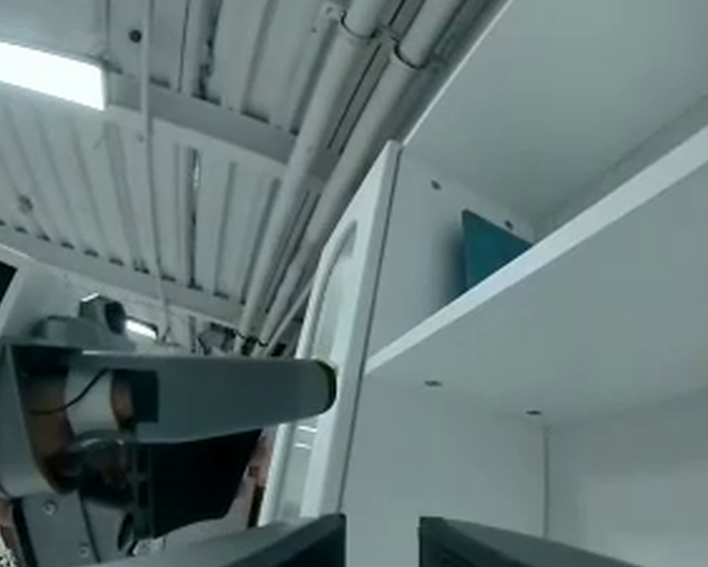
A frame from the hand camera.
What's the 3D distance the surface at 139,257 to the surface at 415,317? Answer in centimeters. About 318.0 cm, straight-line.
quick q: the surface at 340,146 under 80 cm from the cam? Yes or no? no
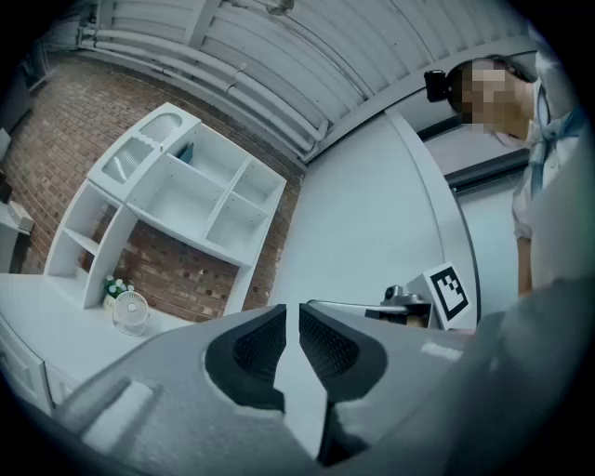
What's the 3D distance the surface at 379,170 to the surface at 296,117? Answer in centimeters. About 86.2 cm, straight-line.
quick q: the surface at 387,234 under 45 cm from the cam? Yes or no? no
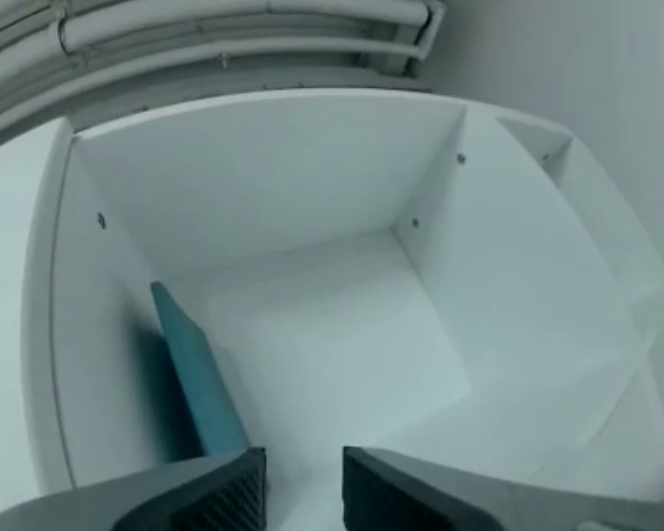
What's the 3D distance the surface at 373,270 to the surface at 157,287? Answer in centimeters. About 31.6 cm, straight-line.
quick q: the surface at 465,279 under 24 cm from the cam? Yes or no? no
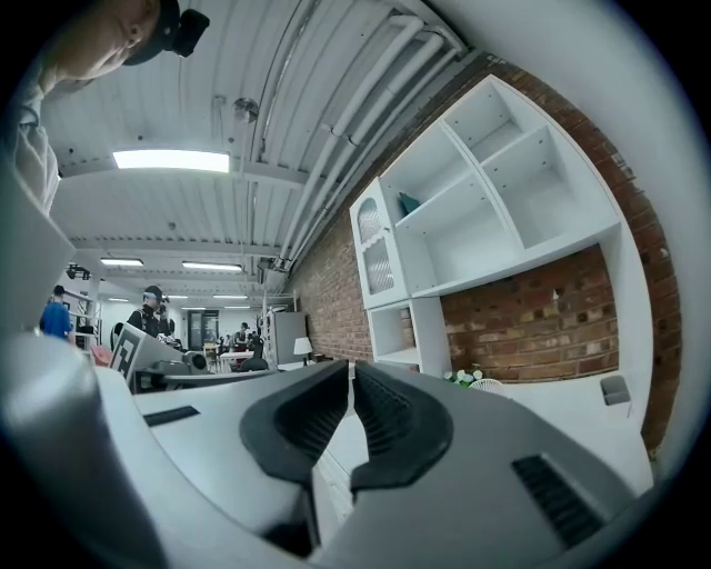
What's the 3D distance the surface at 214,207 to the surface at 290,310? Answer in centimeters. About 231.2 cm, straight-line.
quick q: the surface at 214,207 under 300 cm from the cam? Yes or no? yes
